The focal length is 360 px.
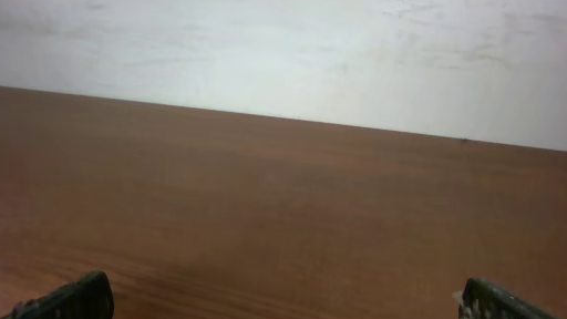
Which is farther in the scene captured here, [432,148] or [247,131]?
[247,131]

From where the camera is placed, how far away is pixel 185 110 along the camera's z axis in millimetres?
680

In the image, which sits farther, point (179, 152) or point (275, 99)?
point (275, 99)

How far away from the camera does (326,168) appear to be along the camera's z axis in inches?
19.46

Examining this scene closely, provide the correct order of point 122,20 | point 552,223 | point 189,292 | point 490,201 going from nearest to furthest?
point 189,292 → point 552,223 → point 490,201 → point 122,20

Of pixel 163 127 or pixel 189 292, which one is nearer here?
pixel 189 292

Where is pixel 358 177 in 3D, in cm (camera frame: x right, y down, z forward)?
(9.9, 2.4, 47.5)

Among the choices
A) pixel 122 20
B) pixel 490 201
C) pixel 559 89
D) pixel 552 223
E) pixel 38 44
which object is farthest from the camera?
pixel 38 44

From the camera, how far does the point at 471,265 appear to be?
33.9 centimetres

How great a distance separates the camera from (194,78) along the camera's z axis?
0.66 meters

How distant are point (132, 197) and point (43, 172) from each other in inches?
5.78

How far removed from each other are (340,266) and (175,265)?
154 millimetres

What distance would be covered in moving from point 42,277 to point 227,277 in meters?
0.17

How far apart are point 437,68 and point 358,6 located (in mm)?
154

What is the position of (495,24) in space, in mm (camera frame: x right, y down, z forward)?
(300, -190, 499)

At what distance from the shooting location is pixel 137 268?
331 millimetres

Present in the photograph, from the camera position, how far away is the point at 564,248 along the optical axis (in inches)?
14.12

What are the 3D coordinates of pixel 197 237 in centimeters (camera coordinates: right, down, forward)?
(-8.8, 8.0, 37.0)

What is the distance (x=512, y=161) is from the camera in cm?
52.1

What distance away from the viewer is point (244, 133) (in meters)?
0.59

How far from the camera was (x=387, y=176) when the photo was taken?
0.48m

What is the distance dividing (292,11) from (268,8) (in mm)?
40

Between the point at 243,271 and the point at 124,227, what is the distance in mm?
144
